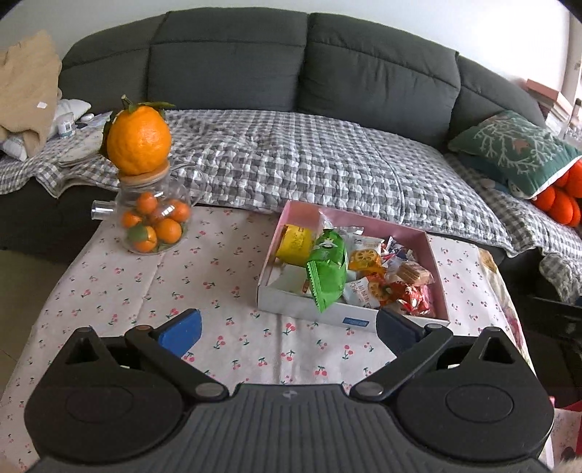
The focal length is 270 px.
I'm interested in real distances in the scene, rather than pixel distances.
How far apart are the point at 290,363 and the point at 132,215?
1.017 ft

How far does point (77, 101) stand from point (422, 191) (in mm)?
1257

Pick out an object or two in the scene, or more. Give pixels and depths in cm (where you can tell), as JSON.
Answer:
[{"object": "checked cover", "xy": [291, 164], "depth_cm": 49.9}, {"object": "yellow packet", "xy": [295, 244], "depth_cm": 40.6}, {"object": "wafer", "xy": [415, 273], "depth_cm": 32.4}, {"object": "pink-lined white box", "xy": [302, 304], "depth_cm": 31.7}, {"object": "green packet", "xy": [327, 277], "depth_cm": 27.7}, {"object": "green cushion", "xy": [517, 153]}]

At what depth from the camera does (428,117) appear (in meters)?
0.794

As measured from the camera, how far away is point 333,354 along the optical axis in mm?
300

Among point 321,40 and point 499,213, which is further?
point 321,40

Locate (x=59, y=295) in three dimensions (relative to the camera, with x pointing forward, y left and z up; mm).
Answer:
(305, 358, -76)

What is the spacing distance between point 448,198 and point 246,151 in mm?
444

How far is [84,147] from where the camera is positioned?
0.534m

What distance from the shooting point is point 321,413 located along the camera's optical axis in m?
0.052

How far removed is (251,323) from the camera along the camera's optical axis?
0.329 meters

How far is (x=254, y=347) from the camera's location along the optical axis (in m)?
0.304

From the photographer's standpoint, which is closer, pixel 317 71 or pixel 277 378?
pixel 277 378

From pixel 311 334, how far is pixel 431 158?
700 millimetres

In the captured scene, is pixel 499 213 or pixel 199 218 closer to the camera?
pixel 199 218

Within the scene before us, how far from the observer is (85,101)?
0.752 m

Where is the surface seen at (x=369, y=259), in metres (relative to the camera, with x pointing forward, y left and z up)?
(0.366, -0.114, -0.018)

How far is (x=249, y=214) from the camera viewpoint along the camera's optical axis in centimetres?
47.9
